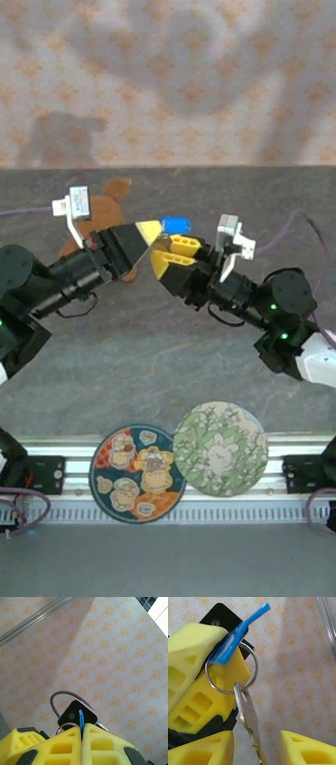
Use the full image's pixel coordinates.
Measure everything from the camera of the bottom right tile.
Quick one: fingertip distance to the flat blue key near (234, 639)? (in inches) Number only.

2.1

